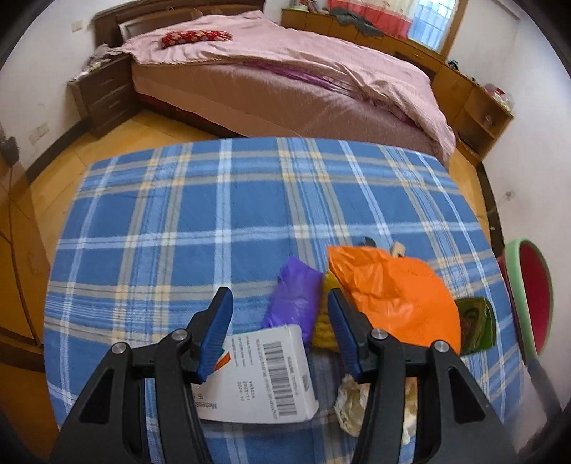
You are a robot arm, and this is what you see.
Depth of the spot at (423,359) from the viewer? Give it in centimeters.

6.2cm

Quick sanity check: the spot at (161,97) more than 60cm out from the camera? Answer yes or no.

Yes

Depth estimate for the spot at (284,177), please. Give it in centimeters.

22.0cm

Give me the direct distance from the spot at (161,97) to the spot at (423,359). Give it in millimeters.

1520mm

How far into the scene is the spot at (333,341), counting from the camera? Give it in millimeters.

133mm

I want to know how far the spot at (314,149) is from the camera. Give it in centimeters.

25.2cm

